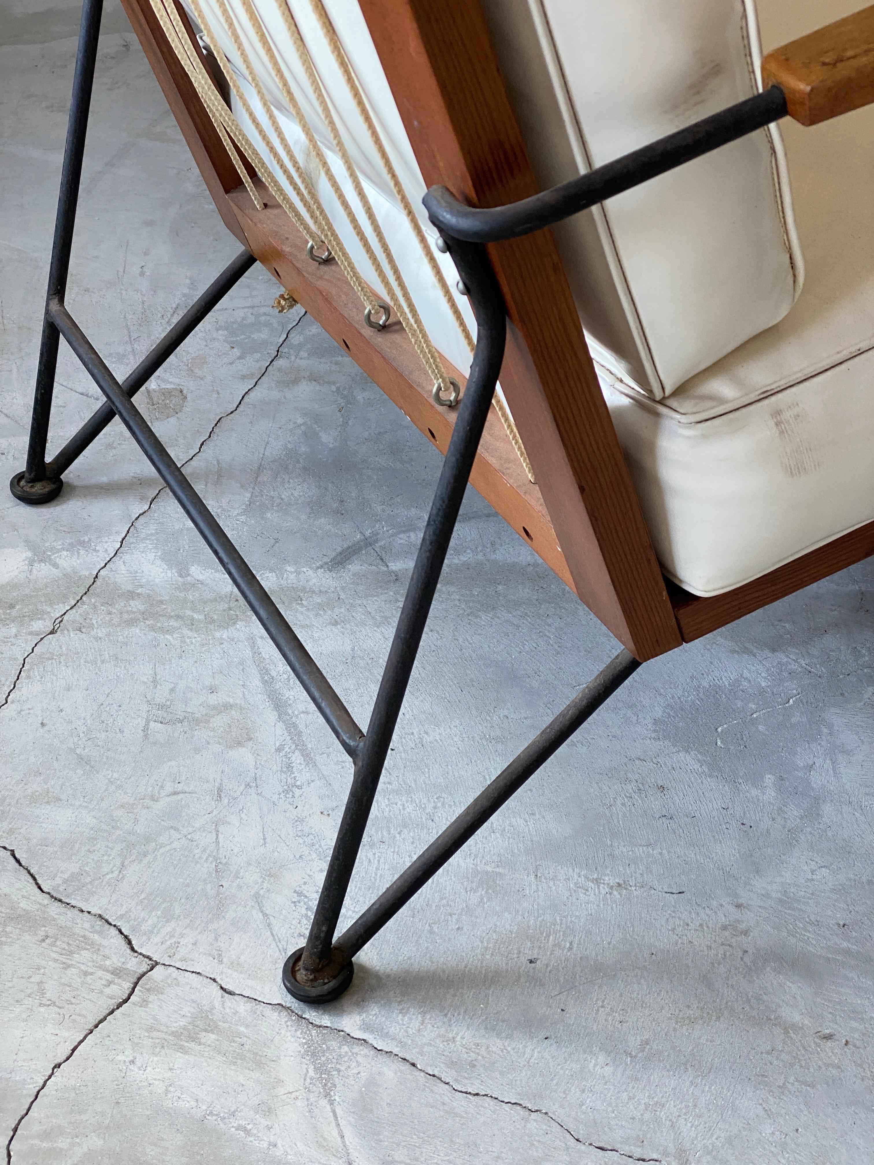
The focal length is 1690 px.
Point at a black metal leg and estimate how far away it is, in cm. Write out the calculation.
Position in the image: (408, 634)
Edge pixels: (315, 1001), (484, 255)
Span in pixels = sqrt((484 - 315)^2 + (1001 - 255)^2) = 765 px
Physical span ≈ 41.2 cm
Distance from the camera = focal length * physical span / span in pixels = 1690 * 41.2 / 765 = 91.0 cm
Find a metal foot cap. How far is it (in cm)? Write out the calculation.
Position in the image: (315, 988)
Edge pixels: (282, 977), (347, 986)
Span in pixels = sqrt((347 - 282)^2 + (986 - 977)^2) = 66 px
Physical span ≈ 4.1 cm
Distance from the camera = focal length * physical span / span in pixels = 1690 * 4.1 / 66 = 105.0 cm
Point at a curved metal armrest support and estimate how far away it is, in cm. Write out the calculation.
Position in the image: (605, 177)
Edge pixels: (441, 233), (783, 107)
Span in pixels = sqrt((783 - 441)^2 + (233 - 107)^2) = 364 px
Physical span ≈ 15.7 cm
Distance from the camera = focal length * physical span / span in pixels = 1690 * 15.7 / 364 = 72.9 cm
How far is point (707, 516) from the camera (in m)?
0.846
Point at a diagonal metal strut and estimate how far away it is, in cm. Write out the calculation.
Position in the image: (212, 534)
Edge pixels: (51, 300), (355, 754)
Span in pixels = sqrt((355 - 51)^2 + (754 - 300)^2) = 546 px
Physical span ≈ 37.8 cm
Distance from the camera = focal length * physical span / span in pixels = 1690 * 37.8 / 546 = 117.0 cm
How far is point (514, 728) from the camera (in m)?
1.198
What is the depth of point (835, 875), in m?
1.059
